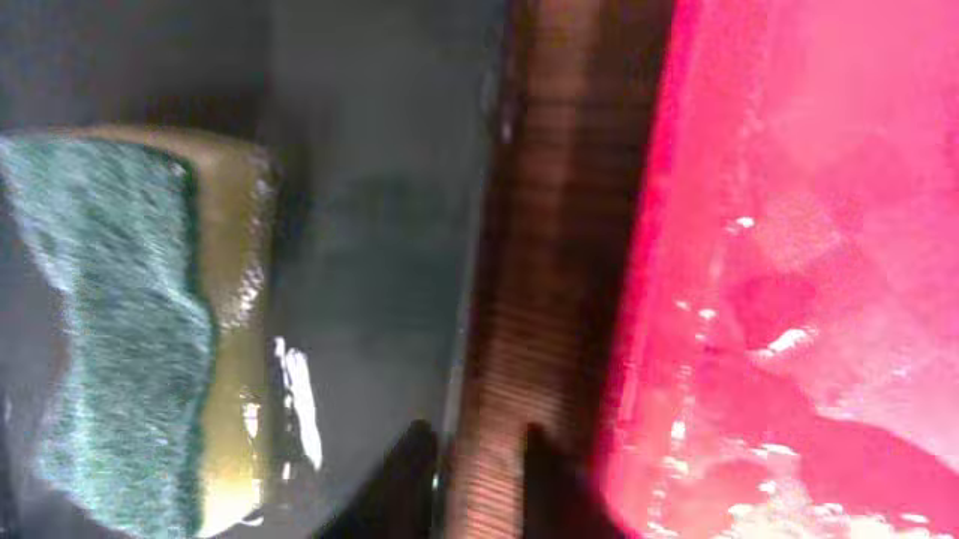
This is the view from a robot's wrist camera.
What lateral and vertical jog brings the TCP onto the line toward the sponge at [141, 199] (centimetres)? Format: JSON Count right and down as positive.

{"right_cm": -7.1, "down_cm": -4.2}

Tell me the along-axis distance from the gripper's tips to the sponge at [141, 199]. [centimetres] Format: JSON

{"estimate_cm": 2.7}

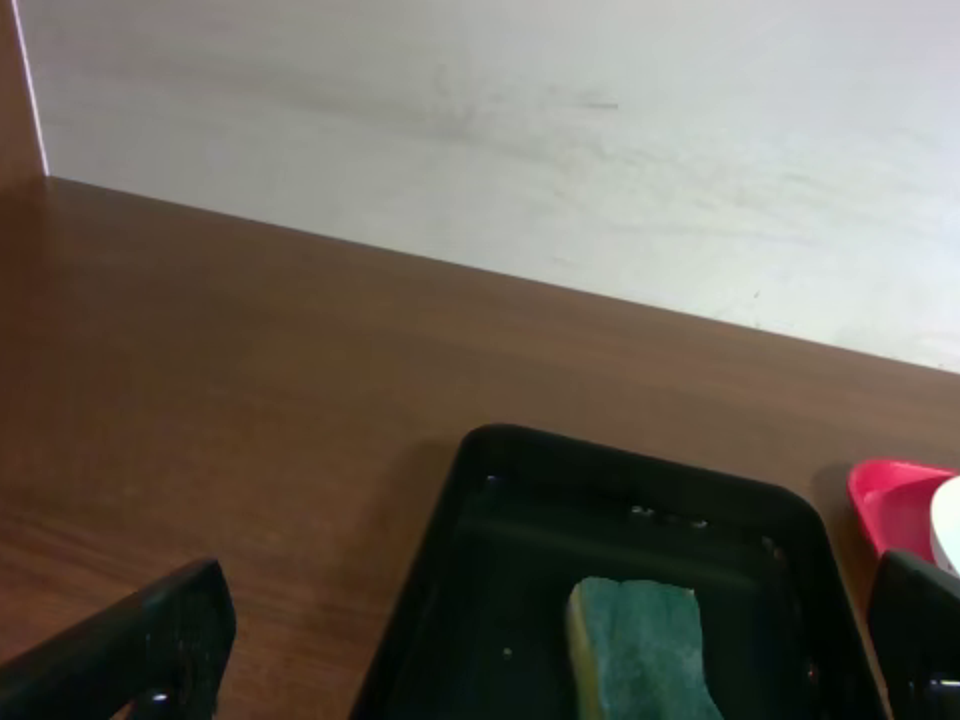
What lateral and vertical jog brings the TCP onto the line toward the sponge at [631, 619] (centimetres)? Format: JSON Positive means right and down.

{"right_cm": 3.2, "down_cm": 14.3}

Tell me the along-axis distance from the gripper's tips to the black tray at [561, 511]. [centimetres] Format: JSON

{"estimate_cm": 21.2}

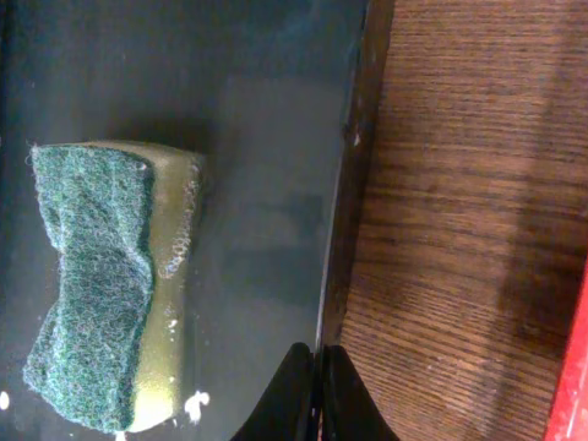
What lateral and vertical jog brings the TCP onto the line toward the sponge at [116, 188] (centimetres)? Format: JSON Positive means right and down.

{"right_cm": -6.2, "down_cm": -2.9}

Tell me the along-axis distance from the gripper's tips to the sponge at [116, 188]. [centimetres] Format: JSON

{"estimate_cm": 4.4}

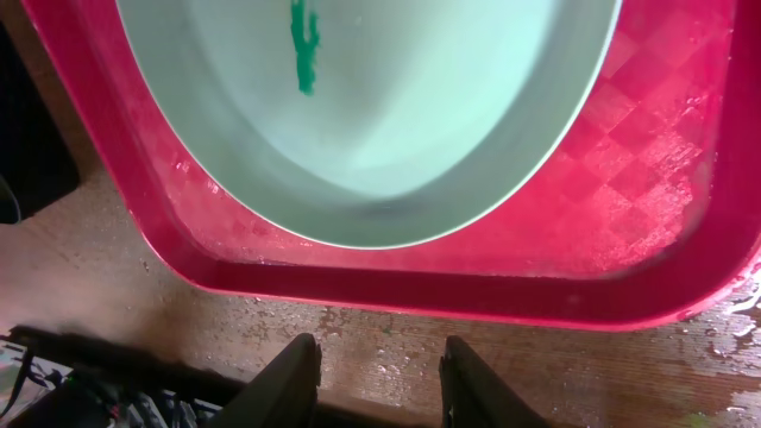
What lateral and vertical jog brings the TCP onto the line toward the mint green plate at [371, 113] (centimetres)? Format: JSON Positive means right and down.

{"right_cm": -0.3, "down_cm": -4.2}

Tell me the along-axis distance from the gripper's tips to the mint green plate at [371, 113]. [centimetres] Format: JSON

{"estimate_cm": 9.1}

